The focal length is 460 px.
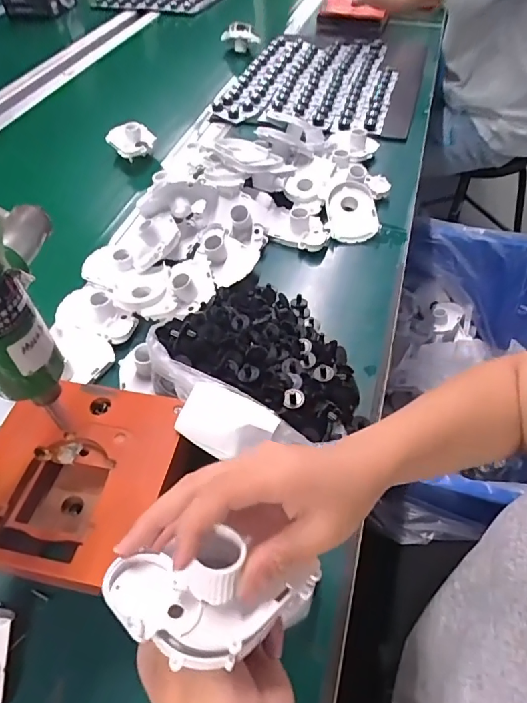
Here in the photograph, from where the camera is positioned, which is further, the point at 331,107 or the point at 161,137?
the point at 161,137

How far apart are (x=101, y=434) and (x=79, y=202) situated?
4.707 ft

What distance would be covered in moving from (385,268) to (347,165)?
0.696 feet

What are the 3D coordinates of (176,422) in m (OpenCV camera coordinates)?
(-0.071, 0.058, 0.376)

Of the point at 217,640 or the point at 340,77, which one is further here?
the point at 340,77

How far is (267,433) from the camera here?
0.354 meters

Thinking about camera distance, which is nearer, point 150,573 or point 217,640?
point 217,640

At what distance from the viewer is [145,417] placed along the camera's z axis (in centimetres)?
38.8

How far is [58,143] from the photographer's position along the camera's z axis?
1432mm

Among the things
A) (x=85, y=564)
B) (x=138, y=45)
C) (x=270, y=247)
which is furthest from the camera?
(x=138, y=45)

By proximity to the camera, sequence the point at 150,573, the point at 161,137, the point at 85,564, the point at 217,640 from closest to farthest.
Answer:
the point at 217,640, the point at 150,573, the point at 85,564, the point at 161,137

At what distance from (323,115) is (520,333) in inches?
20.71

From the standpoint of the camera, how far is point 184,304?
1.768 feet

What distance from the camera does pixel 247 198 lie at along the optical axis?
0.618m

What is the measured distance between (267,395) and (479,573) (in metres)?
0.202

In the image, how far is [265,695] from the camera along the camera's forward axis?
0.225 metres

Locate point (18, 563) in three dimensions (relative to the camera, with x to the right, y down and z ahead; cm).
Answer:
(-16.8, 14.6, 31.8)

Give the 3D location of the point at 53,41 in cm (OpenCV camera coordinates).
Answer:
(-58.7, -86.4, 129.2)

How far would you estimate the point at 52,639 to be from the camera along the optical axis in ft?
1.136

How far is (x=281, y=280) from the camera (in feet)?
1.909

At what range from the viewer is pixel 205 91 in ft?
4.474

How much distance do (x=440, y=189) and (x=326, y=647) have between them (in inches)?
50.14

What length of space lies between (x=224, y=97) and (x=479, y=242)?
538mm
